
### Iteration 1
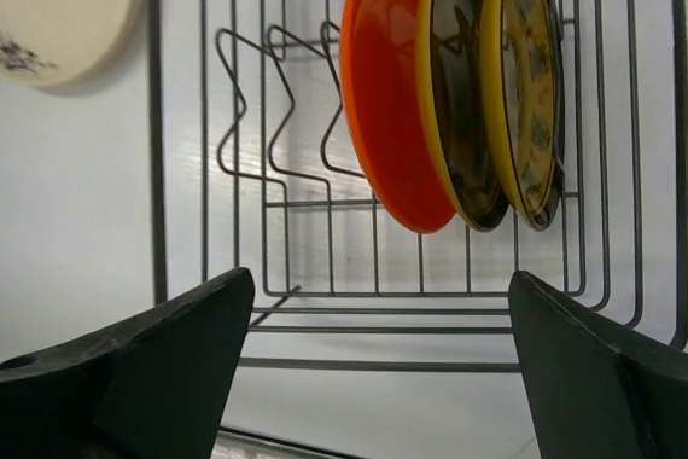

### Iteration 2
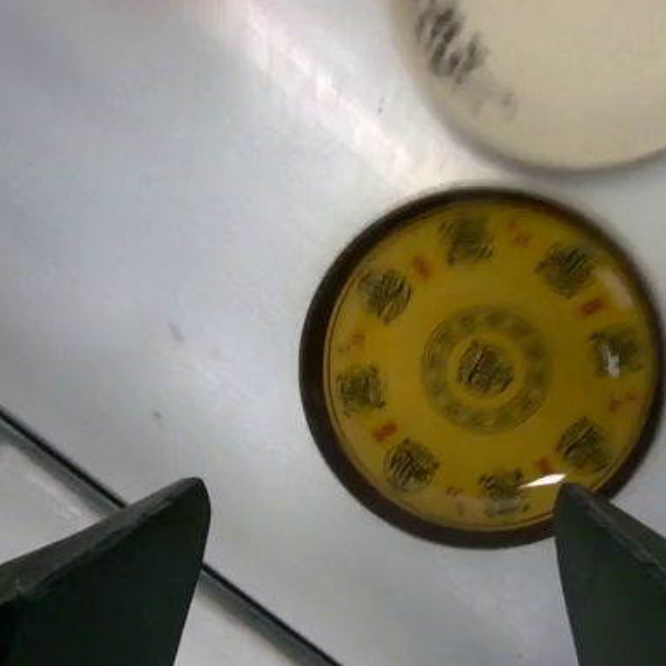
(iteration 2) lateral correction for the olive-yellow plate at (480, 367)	Right.
